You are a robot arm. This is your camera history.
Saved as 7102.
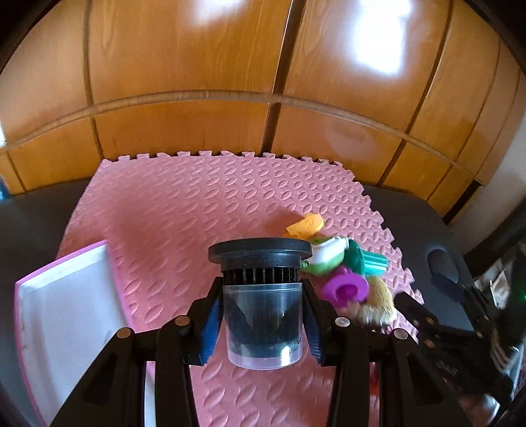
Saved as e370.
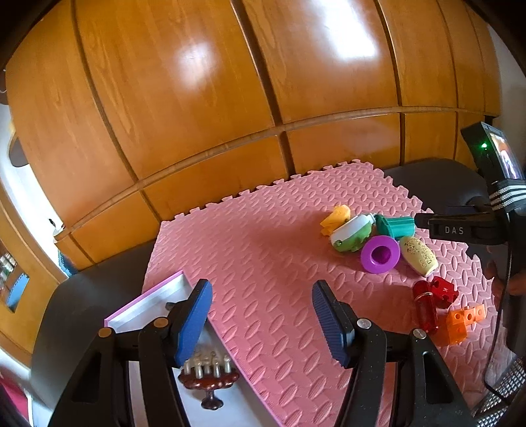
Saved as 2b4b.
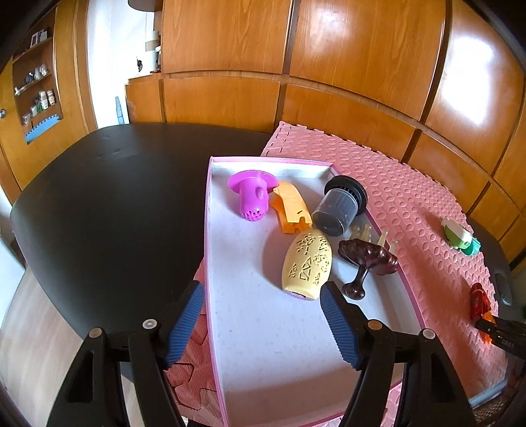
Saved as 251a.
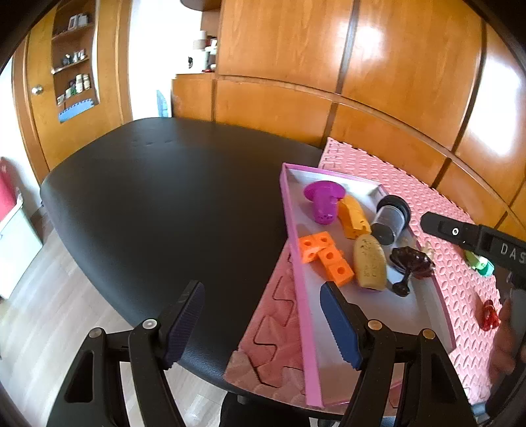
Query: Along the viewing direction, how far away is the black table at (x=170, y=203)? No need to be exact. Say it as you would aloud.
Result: thirty centimetres
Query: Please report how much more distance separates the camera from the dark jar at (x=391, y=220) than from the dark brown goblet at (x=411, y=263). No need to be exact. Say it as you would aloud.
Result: four centimetres
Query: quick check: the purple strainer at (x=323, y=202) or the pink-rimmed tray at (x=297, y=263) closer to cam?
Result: the pink-rimmed tray
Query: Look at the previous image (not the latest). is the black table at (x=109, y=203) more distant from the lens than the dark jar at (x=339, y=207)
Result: yes
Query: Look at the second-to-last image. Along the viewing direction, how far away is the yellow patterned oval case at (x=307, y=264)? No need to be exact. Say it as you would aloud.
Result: seventeen centimetres
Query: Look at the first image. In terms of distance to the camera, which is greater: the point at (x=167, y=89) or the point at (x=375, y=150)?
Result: the point at (x=375, y=150)
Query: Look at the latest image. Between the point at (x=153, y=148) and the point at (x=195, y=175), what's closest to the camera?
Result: the point at (x=195, y=175)
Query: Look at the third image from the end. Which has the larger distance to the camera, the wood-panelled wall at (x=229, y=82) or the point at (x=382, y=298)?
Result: the wood-panelled wall at (x=229, y=82)
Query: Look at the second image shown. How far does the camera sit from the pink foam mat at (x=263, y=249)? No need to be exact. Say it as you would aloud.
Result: thirty-four centimetres
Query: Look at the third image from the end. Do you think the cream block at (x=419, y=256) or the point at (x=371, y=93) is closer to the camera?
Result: the cream block at (x=419, y=256)
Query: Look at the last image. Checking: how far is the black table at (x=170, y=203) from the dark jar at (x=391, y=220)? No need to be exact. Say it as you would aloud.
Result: thirty-two centimetres
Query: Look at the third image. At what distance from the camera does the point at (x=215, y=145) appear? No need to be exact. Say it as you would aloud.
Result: forty-one centimetres
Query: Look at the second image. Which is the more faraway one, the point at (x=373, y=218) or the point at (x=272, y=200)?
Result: the point at (x=272, y=200)
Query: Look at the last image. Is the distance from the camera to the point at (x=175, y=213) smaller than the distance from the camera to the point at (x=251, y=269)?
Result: no
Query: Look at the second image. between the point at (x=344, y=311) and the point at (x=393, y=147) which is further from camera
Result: the point at (x=393, y=147)
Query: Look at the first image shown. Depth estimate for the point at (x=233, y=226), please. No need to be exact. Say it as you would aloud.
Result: twenty-eight centimetres
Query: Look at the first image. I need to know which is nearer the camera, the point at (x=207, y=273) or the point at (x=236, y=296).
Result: the point at (x=236, y=296)
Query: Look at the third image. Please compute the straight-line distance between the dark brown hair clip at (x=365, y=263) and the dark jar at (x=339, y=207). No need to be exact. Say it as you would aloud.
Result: seven centimetres
